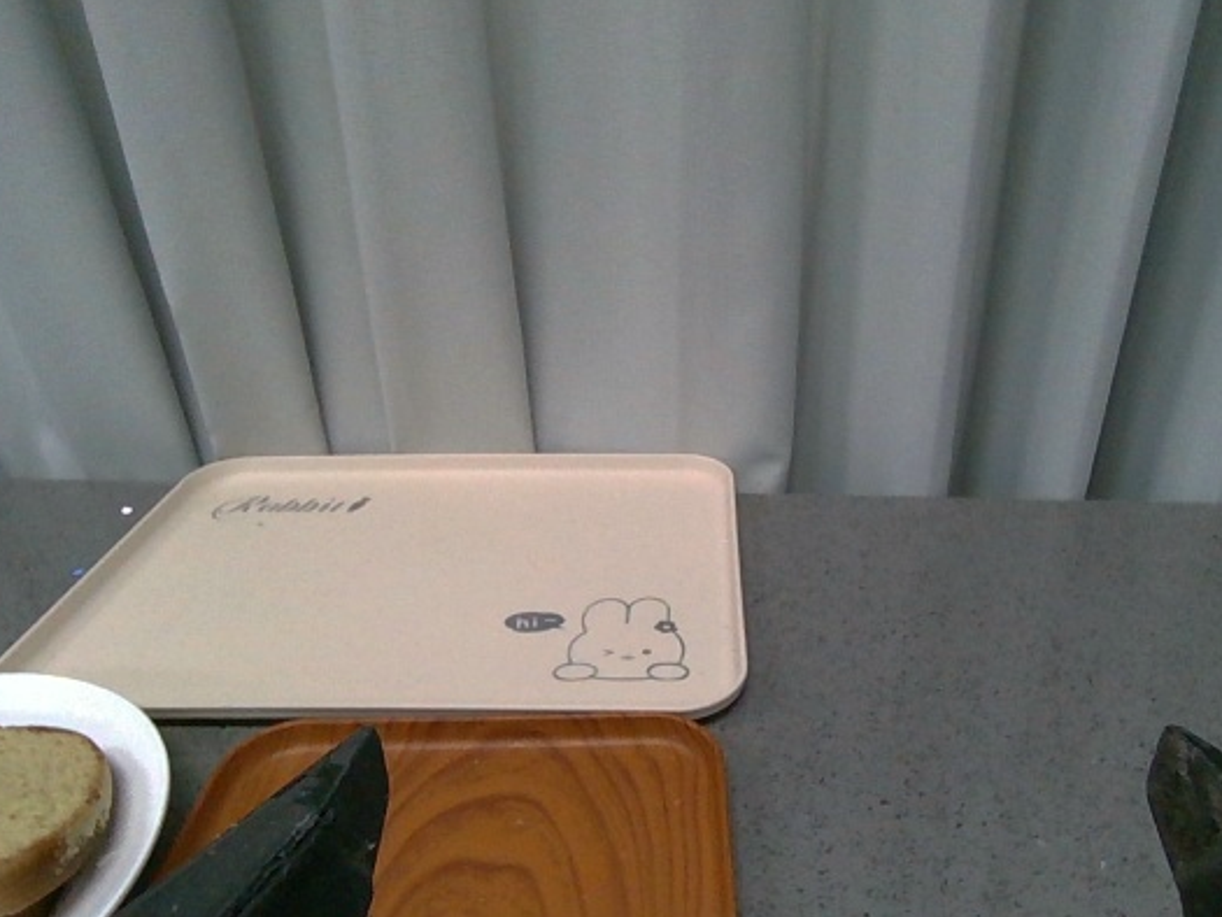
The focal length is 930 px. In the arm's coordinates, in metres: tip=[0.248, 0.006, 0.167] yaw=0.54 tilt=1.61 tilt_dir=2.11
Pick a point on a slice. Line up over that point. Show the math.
Slice: at (17, 797)
Spot straight below the gripper: below the picture
Gap right in the picture: about -0.263 m
Gap up in the picture: about 0.182 m
Picture right, in the arm's axes = (cos(yaw), sin(yaw)) = (cos(0.54), sin(0.54)) = (0.858, 0.514)
Picture up, in the arm's axes = (-sin(yaw), cos(yaw)) = (-0.514, 0.858)
Move = gap right * picture right + gap up * picture up = -0.263 * (0.858, 0.514) + 0.182 * (-0.514, 0.858) = (-0.319, 0.021) m
New position = tip + move = (0.248, 0.006) + (-0.319, 0.021) = (-0.071, 0.027) m
Length of the move = sqrt((-0.319)^2 + 0.021^2) = 0.320 m
Lined up before the move (within 0.02 m)? 0.320 >= 0.02, so no
